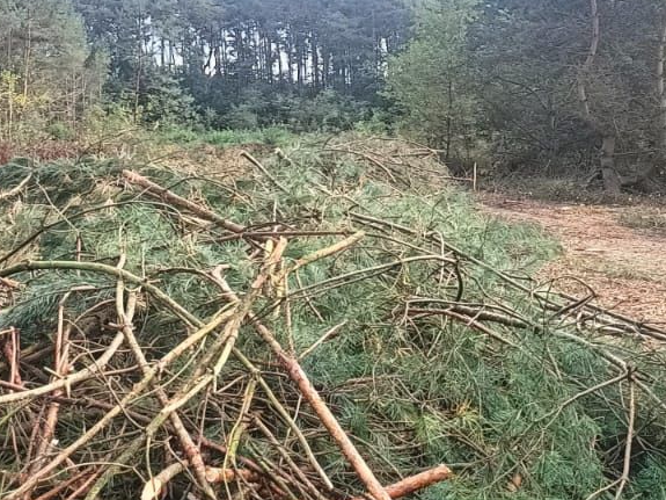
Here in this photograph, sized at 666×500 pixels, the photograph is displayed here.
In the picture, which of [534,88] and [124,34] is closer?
[534,88]

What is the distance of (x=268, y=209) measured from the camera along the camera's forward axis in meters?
4.91

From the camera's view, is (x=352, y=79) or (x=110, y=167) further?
(x=352, y=79)

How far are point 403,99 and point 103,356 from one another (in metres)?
29.5

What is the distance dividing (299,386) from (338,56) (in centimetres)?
5420

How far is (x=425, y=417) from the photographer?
3408 millimetres

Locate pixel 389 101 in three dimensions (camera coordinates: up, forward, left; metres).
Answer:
(6.74, 41.98, -2.55)

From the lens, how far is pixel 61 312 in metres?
3.24

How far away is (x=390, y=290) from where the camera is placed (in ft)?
13.3

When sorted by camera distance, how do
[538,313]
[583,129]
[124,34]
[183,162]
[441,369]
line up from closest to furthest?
[441,369] < [538,313] < [183,162] < [583,129] < [124,34]

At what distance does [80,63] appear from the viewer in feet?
129

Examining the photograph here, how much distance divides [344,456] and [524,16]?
74.0ft

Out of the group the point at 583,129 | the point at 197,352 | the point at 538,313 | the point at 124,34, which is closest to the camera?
the point at 197,352

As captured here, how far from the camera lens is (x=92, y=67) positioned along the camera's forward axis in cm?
4265

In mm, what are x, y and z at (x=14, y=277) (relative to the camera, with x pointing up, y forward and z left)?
(-120, 4032, 1391)

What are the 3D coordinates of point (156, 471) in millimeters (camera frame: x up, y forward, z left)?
(-641, 2747, 515)

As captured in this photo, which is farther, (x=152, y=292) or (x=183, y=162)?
(x=183, y=162)

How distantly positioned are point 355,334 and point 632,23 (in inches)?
817

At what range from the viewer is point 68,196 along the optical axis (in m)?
5.16

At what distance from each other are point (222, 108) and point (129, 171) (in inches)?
1901

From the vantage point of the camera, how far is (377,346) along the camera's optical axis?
12.4 ft

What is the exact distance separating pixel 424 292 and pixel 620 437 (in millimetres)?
1009

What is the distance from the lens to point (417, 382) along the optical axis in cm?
359
